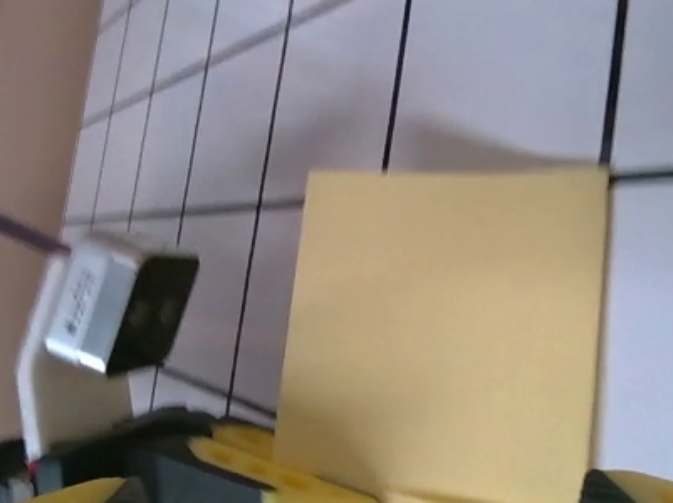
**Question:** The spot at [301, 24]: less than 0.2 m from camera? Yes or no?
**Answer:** no

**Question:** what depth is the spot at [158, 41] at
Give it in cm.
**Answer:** 53.1 cm

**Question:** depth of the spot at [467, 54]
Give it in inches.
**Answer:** 9.6 in

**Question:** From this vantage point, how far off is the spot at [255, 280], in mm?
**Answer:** 340 mm

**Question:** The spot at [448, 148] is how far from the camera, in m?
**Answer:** 0.243 m

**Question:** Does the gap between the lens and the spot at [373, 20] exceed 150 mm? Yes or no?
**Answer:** yes

